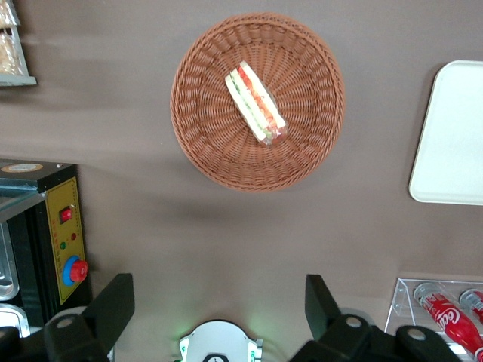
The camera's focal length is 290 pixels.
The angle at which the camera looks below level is 73 deg.
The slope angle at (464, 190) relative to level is 0 deg.
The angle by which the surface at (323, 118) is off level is 60 deg.
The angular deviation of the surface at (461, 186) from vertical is 90 deg.
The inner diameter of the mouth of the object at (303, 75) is 277 mm.
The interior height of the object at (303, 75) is 47 mm.
